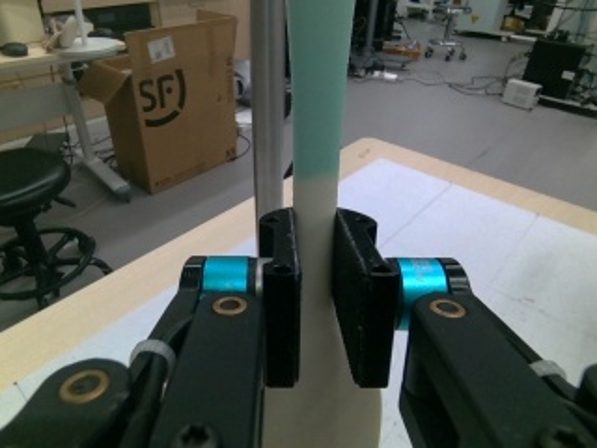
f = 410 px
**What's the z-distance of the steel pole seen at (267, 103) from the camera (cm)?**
21.4 centimeters

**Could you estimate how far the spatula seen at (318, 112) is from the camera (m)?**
0.086 meters

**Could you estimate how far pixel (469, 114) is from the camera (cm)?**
280.1 centimeters

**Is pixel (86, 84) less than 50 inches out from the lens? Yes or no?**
no

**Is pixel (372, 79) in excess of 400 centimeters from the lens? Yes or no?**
no

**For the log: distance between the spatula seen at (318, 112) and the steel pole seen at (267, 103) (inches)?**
5.4 inches

